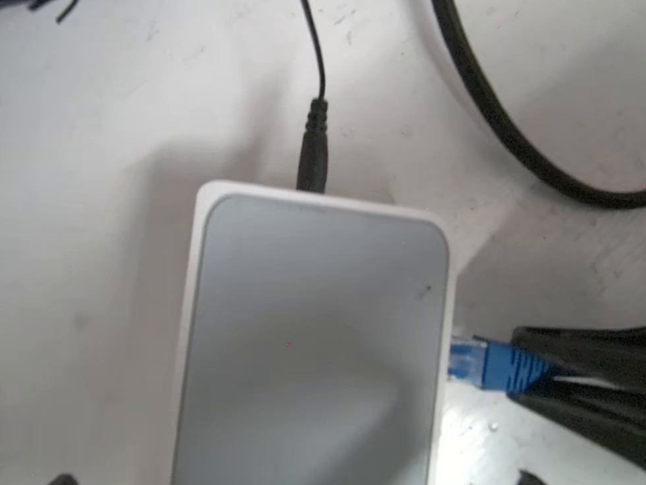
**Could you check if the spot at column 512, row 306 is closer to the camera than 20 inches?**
yep

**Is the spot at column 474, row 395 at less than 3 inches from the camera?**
nope

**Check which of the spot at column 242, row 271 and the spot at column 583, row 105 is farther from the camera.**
the spot at column 583, row 105

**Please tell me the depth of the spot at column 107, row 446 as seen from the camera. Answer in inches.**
4.9 inches

